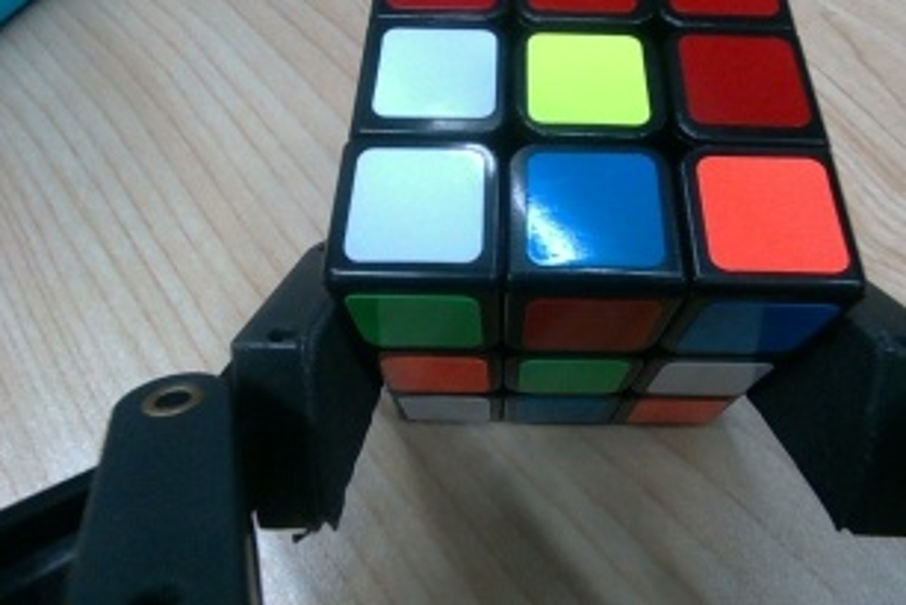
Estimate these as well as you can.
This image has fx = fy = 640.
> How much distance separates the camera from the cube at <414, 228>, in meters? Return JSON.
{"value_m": 0.060}
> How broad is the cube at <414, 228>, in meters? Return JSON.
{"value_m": 0.015}
